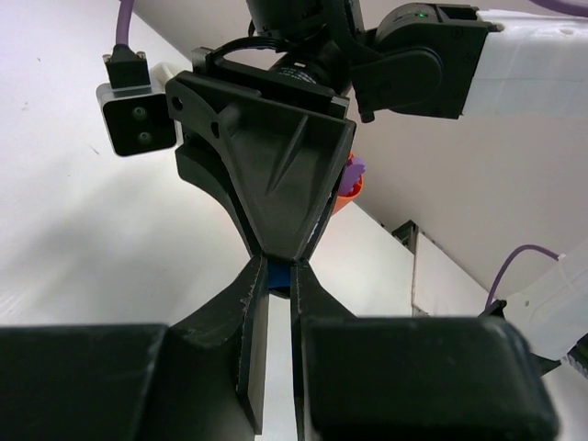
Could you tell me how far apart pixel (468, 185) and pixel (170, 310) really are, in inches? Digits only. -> 22.1
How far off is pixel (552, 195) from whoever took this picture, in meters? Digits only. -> 0.624
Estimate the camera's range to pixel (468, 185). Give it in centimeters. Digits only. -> 66.0
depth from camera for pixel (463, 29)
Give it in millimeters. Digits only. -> 206
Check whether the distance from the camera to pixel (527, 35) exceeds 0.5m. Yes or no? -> No.
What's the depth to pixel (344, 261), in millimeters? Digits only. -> 544
